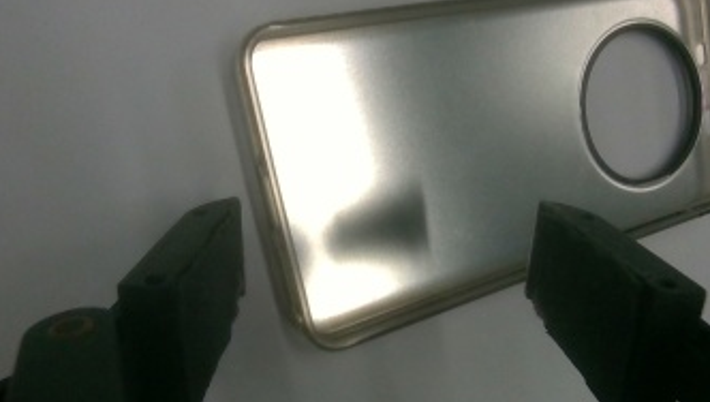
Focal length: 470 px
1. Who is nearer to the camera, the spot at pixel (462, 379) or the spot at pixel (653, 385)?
spot at pixel (653, 385)
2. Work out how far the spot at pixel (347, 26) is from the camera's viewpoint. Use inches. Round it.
5
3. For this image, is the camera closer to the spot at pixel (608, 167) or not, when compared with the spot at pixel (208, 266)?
no
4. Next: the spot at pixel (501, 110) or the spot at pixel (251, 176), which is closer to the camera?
spot at pixel (251, 176)
